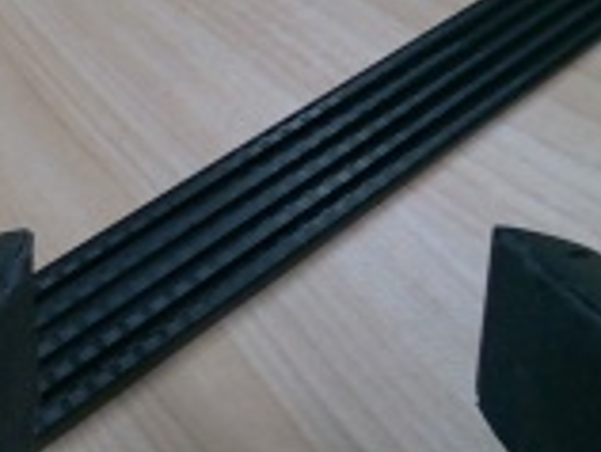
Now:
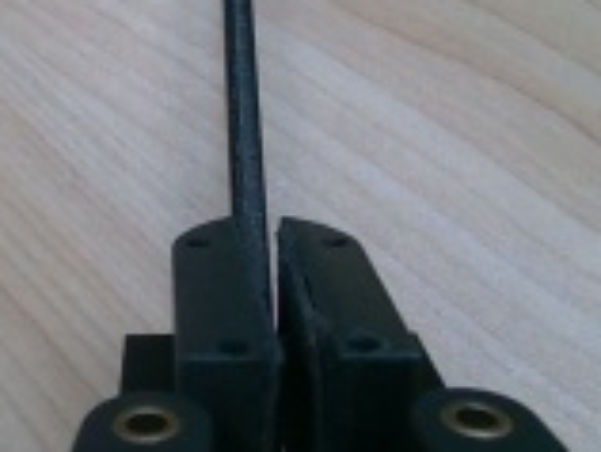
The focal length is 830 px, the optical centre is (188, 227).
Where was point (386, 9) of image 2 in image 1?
out of view
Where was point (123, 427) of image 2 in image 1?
on the gripper
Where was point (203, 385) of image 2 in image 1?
on the gripper
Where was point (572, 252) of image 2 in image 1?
out of view
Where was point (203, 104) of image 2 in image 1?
out of view
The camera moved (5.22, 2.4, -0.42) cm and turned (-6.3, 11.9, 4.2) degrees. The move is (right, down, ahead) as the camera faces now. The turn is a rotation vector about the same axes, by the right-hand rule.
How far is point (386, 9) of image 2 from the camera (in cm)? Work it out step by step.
Match in image 1: out of view, so can't triangulate
Depth by eye: about 15.8 cm
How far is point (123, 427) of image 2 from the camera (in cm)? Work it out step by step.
Match in image 1: it moves with the camera, so can't triangulate
Depth by eye: about 6.9 cm
